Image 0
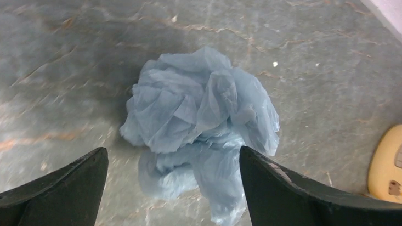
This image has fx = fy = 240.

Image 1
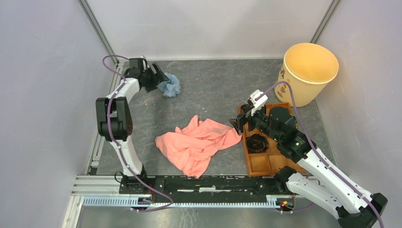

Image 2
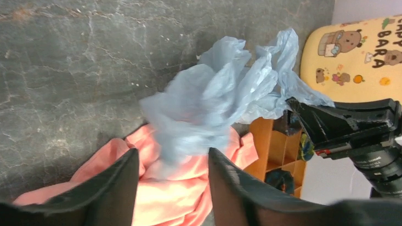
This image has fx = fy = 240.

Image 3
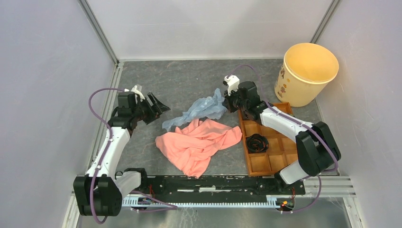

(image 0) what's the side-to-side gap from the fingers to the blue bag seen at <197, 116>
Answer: right by 17 millimeters
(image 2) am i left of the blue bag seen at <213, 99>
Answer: yes
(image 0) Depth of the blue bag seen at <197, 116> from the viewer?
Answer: ~163 millimeters
